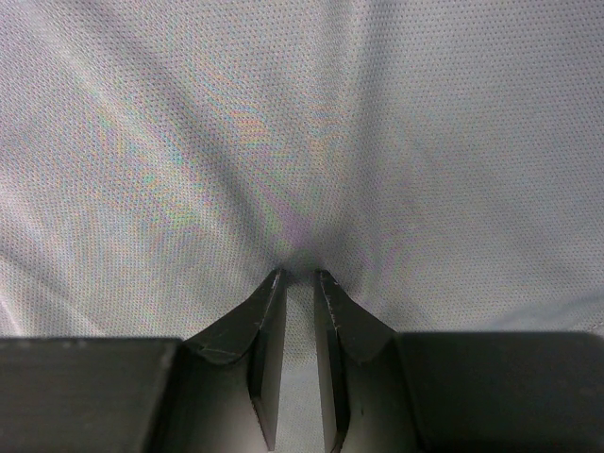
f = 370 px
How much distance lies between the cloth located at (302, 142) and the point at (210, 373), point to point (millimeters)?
Roughly 95 millimeters
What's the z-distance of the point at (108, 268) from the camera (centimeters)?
Roughly 14.5 centimeters
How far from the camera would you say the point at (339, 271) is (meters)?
Roughly 0.147 meters
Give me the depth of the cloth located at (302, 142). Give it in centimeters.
Roughly 12.4 centimeters
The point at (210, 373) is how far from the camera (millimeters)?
Roughly 39 millimeters
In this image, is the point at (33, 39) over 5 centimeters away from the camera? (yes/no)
Yes
